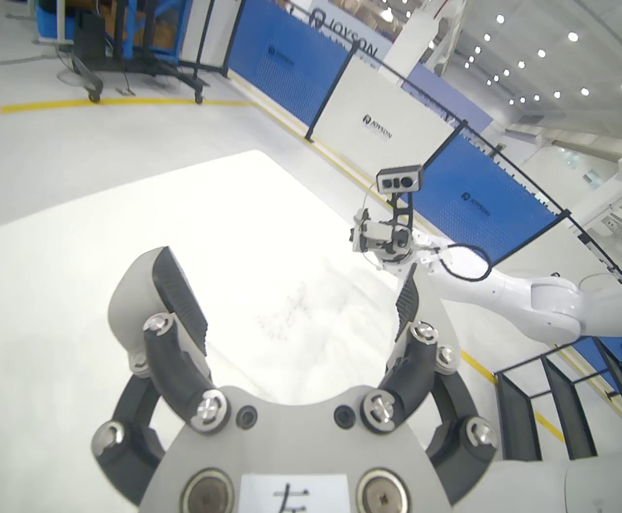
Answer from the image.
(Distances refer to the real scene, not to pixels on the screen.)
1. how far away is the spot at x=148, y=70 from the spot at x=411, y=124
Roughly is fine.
107 inches
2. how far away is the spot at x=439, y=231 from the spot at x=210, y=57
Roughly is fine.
147 inches
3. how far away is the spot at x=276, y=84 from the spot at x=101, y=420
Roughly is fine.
146 inches
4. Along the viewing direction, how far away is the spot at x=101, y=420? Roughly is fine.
8 inches
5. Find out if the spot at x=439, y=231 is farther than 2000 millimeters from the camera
Yes
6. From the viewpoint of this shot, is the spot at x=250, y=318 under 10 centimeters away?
No
